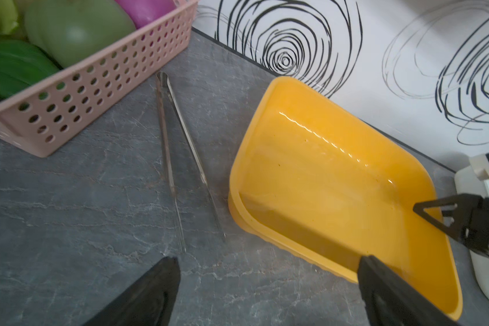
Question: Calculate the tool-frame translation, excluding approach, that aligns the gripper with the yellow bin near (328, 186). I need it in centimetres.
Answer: 10.8 centimeters right, then 11.4 centimeters down

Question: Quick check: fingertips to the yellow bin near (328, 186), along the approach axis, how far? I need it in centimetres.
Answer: 21.8 centimeters

